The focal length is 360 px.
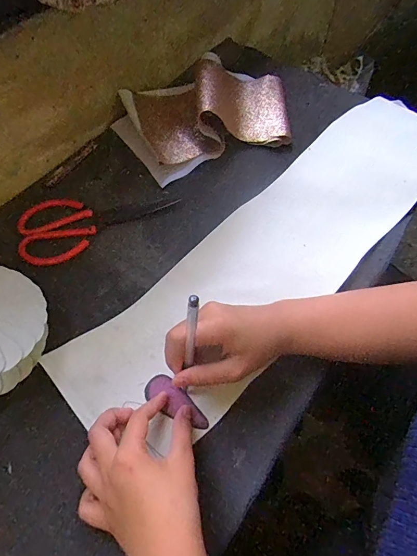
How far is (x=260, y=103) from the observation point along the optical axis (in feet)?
1.828

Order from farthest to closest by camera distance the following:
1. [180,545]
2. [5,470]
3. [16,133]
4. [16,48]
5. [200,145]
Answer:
1. [200,145]
2. [16,133]
3. [16,48]
4. [5,470]
5. [180,545]

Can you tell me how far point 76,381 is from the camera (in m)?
0.368

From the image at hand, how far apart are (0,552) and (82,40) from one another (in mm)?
540

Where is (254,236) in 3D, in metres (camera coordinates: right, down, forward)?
(0.057, -0.055, 0.449)

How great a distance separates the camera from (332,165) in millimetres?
507

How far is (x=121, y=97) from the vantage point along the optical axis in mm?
524

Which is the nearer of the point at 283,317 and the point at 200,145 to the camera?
the point at 283,317

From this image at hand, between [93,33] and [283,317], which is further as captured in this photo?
[93,33]

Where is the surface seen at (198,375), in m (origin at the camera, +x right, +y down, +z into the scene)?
(-0.009, 0.084, 0.328)

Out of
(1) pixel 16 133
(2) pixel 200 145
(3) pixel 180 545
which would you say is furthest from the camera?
(2) pixel 200 145

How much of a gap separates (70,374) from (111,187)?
0.839ft

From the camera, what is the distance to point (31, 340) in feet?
1.145

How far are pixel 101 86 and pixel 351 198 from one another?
0.387 metres

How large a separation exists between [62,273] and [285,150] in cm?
36.4

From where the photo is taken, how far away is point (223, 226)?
0.447m

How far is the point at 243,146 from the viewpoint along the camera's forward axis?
0.528m

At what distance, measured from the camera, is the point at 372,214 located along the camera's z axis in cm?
47.9

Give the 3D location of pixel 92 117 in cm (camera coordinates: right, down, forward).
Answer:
(-17.2, -24.0, 50.9)

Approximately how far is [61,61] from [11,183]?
17.0 cm

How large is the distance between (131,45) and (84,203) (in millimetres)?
243

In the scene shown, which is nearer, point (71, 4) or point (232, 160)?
point (71, 4)

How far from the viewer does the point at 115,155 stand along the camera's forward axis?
0.525m
